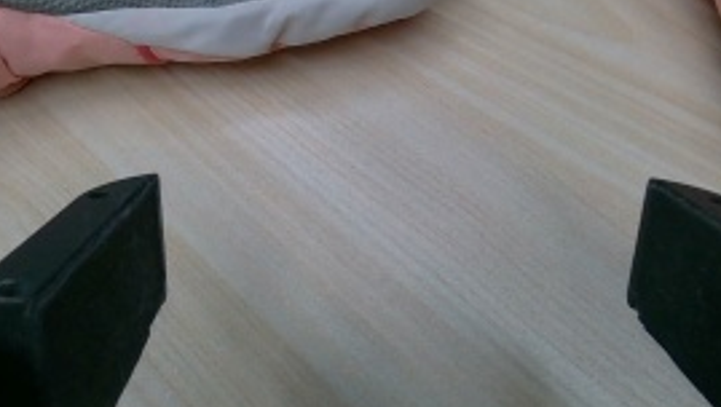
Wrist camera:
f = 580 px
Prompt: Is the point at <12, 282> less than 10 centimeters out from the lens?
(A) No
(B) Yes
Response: (B) Yes

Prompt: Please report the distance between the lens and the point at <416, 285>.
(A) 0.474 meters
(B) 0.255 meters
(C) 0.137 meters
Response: (C) 0.137 meters

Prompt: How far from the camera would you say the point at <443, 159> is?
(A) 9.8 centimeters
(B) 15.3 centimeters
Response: (B) 15.3 centimeters

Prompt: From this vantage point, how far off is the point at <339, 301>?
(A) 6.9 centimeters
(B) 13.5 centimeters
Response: (B) 13.5 centimeters

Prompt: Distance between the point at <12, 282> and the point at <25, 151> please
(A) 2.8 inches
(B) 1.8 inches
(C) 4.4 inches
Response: (C) 4.4 inches

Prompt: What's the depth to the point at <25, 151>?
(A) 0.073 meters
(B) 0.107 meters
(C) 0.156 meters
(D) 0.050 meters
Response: (C) 0.156 meters

